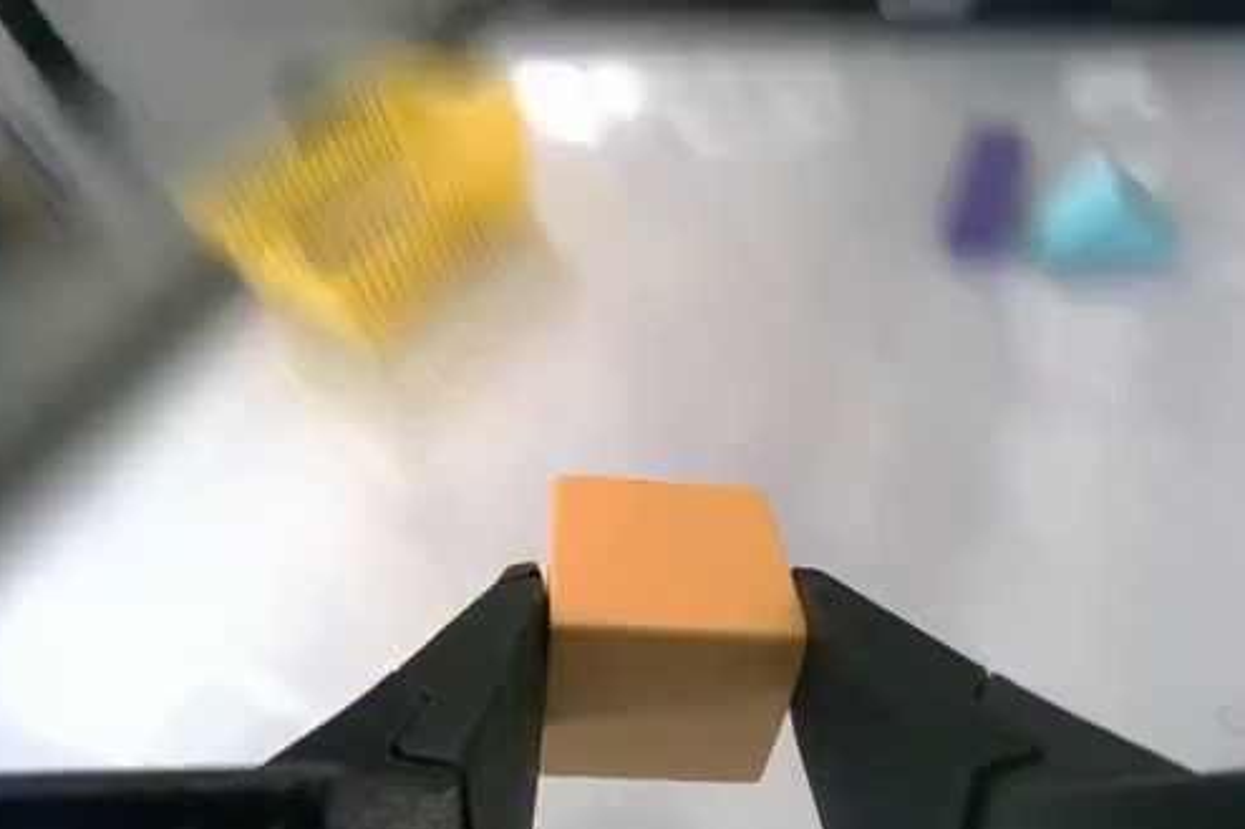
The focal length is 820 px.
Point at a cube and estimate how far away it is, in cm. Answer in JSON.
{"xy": [669, 626], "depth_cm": 9.2}
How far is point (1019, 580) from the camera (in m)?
0.251
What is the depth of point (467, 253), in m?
0.425
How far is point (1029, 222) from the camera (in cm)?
34.9
